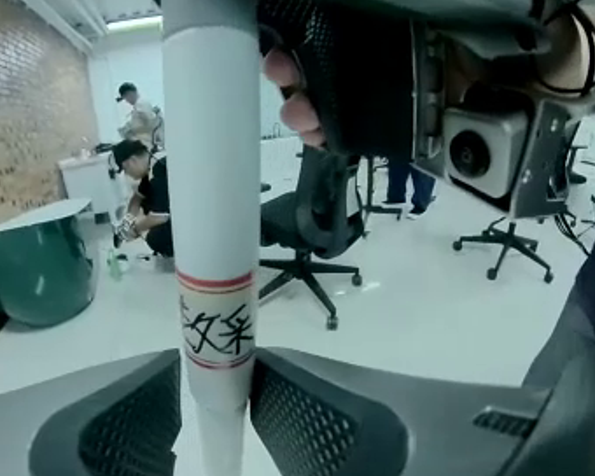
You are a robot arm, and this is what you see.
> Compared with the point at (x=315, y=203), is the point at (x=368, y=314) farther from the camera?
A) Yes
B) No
A
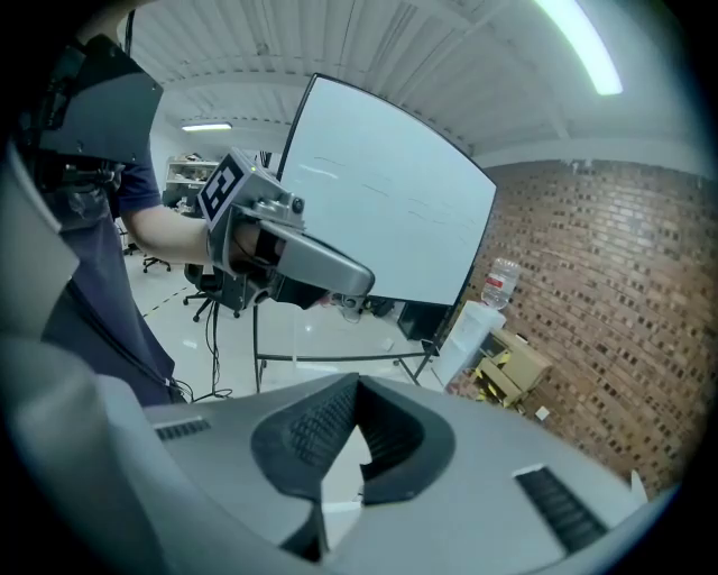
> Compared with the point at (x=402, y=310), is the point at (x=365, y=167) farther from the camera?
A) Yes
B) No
B
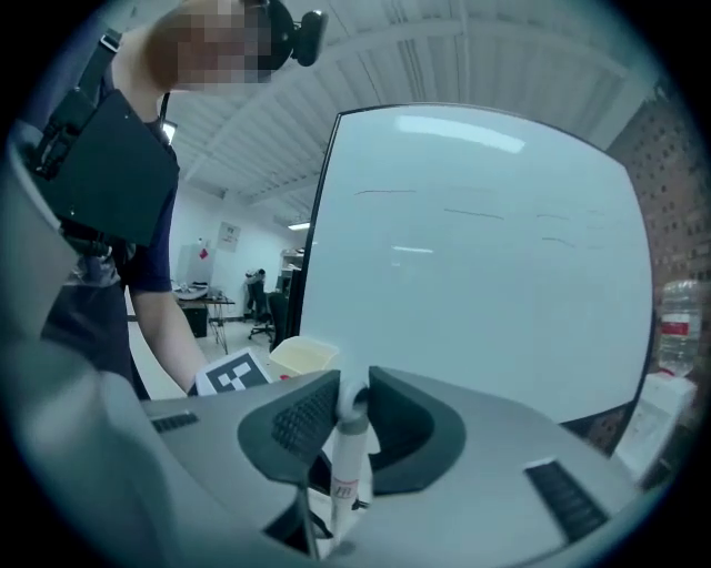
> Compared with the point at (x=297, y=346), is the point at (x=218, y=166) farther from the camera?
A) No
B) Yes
B
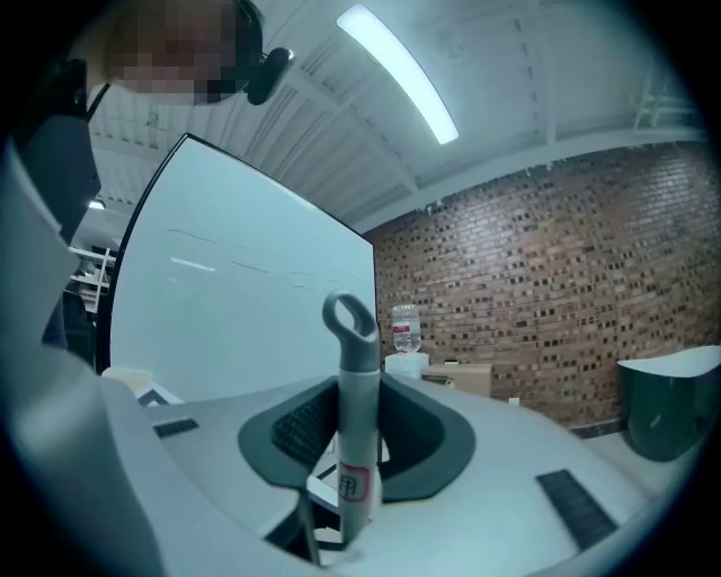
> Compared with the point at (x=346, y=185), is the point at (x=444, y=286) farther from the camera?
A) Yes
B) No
B
